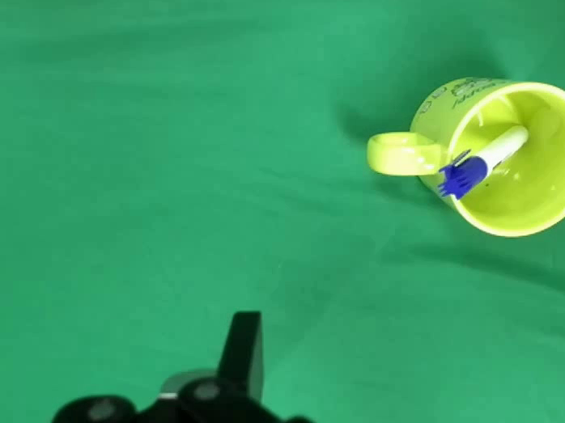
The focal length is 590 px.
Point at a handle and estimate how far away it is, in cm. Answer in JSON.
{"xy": [405, 154], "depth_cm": 34.4}
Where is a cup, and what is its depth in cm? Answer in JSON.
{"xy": [532, 189], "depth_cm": 38.4}
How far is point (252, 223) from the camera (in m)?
0.429
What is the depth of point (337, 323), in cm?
46.2
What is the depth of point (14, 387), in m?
0.454
